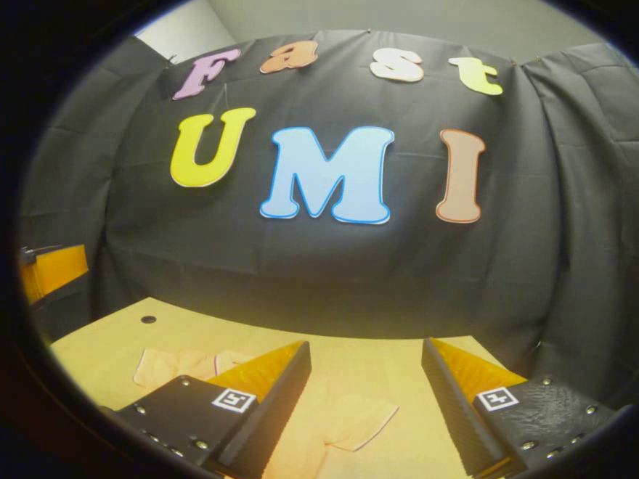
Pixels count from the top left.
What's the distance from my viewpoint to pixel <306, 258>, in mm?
596

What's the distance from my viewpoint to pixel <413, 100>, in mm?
545

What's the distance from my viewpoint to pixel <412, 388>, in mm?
347

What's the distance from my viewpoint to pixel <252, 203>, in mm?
621

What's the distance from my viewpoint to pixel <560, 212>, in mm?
435

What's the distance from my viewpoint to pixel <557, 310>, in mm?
391

